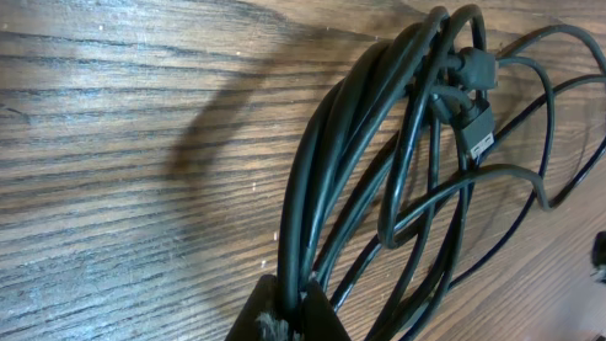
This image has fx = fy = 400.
### How far back from the lens is the spot at pixel (434, 224), in cm? Leave out the unit.
20.8

### How far back from the lens is the spot at pixel (209, 95), in cm? Leave out the unit.
11.5

### How far back from the lens is the spot at pixel (349, 155), in cm? Leave out the unit.
9.8

### How far back from the lens is the spot at pixel (223, 68), in cm? Leave out the unit.
11.5

### How far back from the lens is the spot at pixel (483, 121), in cm? Leave out the unit.
15.9

